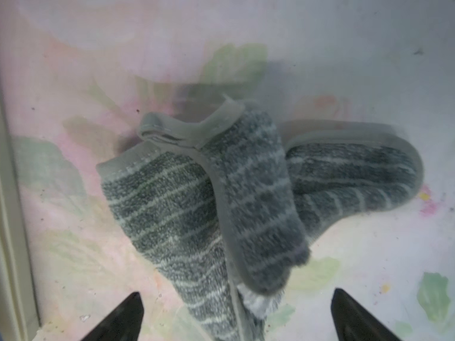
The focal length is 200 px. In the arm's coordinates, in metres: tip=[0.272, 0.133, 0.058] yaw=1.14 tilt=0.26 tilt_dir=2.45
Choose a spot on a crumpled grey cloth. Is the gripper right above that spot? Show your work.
Crumpled grey cloth: at (191, 209)
Where the gripper would land: (235, 272)
Gap right in the image: about -0.025 m
Gap up in the image: about 0.030 m
Image right, in the arm's axes = (cos(yaw), sin(yaw)) = (cos(1.14), sin(1.14)) = (0.418, 0.909)
Image up, in the arm's axes = (-sin(yaw), cos(yaw)) = (-0.909, 0.418)
Move = gap right * image right + gap up * image up = -0.025 * (0.418, 0.909) + 0.030 * (-0.909, 0.418) = (-0.038, -0.010) m
New position = tip + move = (0.272, 0.133) + (-0.038, -0.010) = (0.234, 0.123) m
Length of the move = sqrt((-0.038)^2 + (-0.010)^2) = 0.039 m
Lined up (within 0.02 m)? 0.039 >= 0.02, so no
